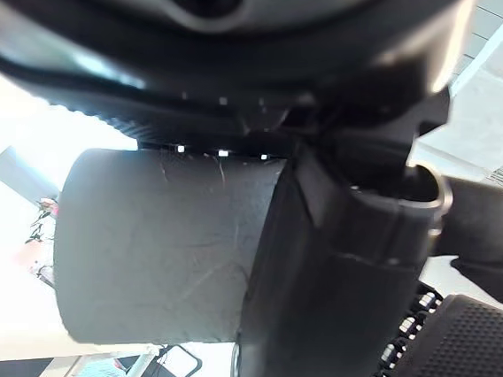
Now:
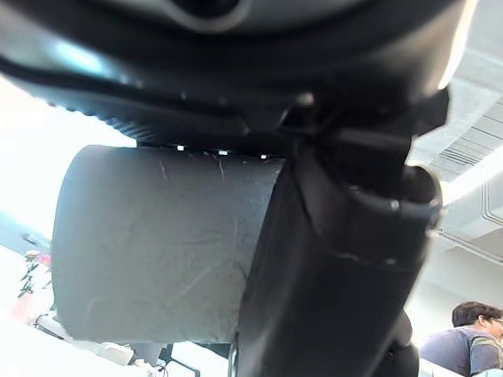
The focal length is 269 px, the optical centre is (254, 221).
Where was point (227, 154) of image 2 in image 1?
moved
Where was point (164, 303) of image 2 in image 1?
moved
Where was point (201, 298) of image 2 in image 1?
moved
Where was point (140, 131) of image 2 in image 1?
on the gripper
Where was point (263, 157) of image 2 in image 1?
moved
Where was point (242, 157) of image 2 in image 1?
moved
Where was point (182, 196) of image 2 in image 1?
moved
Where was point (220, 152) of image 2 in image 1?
moved
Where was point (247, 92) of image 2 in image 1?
on the gripper
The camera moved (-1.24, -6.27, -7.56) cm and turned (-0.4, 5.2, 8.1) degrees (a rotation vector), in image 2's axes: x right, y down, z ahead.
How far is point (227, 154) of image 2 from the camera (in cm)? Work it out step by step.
In image 1: it moved, so can't triangulate
Depth ≈ 7.8 cm
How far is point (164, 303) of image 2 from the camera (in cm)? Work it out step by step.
In image 1: it moved, so can't triangulate
Depth ≈ 7.2 cm
